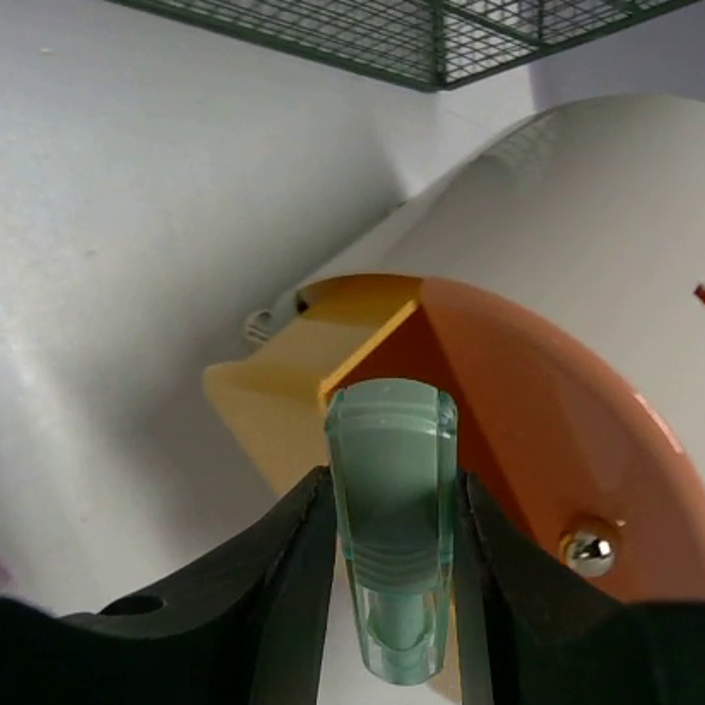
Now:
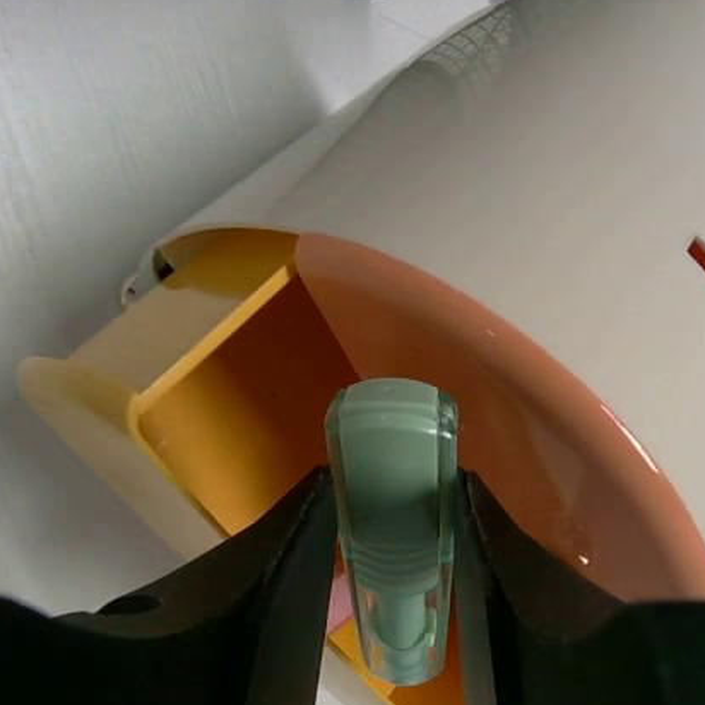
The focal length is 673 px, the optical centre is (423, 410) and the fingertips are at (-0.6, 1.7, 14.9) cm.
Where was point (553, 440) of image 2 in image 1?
[604, 425]
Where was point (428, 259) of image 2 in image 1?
[515, 293]
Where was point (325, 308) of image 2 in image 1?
[440, 331]
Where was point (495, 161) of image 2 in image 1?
[553, 227]
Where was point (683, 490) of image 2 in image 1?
[700, 468]
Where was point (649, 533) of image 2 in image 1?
[673, 498]
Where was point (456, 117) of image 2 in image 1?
[520, 195]
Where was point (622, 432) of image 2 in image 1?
[653, 418]
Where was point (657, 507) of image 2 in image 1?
[681, 480]
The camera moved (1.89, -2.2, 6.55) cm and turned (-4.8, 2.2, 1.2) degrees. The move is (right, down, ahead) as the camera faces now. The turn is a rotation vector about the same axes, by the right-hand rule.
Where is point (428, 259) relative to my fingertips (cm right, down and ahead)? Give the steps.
Match in image 1: (515, 293)
Lens distortion: small
With the camera's turn undone = (515, 293) rotated by (4.8, -2.2, -1.2) degrees = (487, 233)
Shift in x = 487 - 428 = 59 px
Pixels from centre = 487 - 423 = 64 px
Depth = (focal length · move right - pixels from centre · move ahead) / shift = (673 · 1.89 - 64 · 6.55) / 59 = (1271.97 - 419.2) / 59 = 852.77 / 59 = 14.5 cm
Right of the camera = (x - centre x) · depth / focal length = (428 - 423) · 14.5 / 673 = 0.1 cm
Down from the camera = (y - centre y) · depth / focal length = (259 - 410) · 14.5 / 673 = -3.3 cm
Offset = (right, down, depth) - fingertips = (0.1, -3.3, 14.5) - (-0.6, 1.7, 14.9) = (0.7, -5.0, -0.4) cm
Between the fingers? no
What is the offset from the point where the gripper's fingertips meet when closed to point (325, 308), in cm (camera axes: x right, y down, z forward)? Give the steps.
Match in image 1: (440, 331)
Lens distortion: small
With the camera's turn undone = (440, 331) rotated by (4.8, -2.2, -1.2) degrees = (412, 273)
Shift in x = 412 - 325 = 87 px
Pixels from centre = 412 - 423 = -11 px
Depth = (focal length · move right - pixels from centre · move ahead) / shift = (673 · 1.89 - (-11) · 6.55) / 87 = (1271.97 - (-72.05)) / 87 = 1344.02 / 87 = 15.4 cm
Right of the camera = (x - centre x) · depth / focal length = (325 - 423) · 15.4 / 673 = -2.2 cm
Down from the camera = (y - centre y) · depth / focal length = (308 - 410) · 15.4 / 673 = -2.3 cm
Offset = (right, down, depth) - fingertips = (-2.2, -2.3, 15.4) - (-0.6, 1.7, 14.9) = (-1.6, -4.0, 0.5) cm
Between the fingers? no
